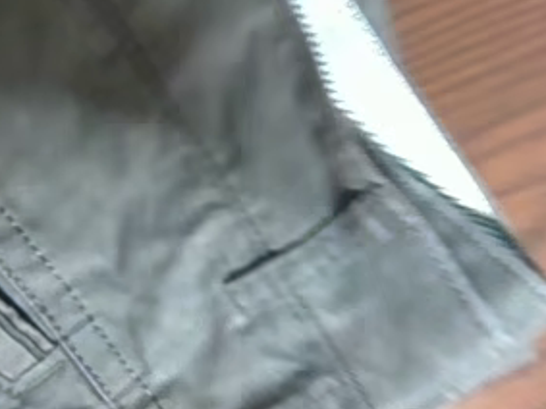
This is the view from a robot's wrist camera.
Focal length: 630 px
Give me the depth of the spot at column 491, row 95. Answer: It's 203 mm away.
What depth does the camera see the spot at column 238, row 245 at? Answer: The spot at column 238, row 245 sits about 182 mm away.
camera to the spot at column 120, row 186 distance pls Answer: Looks like 169 mm.
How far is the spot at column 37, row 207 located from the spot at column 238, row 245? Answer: Roughly 58 mm.
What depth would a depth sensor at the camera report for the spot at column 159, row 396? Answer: The depth is 186 mm.
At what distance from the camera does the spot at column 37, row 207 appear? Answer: I'd say 163 mm.
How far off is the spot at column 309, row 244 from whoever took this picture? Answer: I'd estimate 188 mm.
